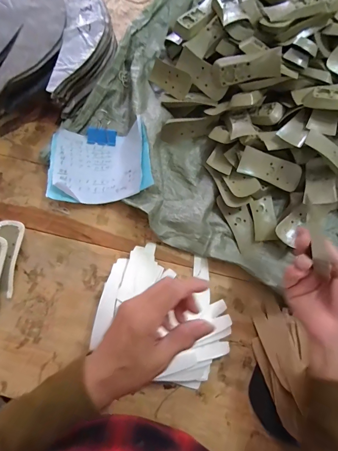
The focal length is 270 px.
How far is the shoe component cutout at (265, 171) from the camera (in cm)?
44.6
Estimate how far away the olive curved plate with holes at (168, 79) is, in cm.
50.8
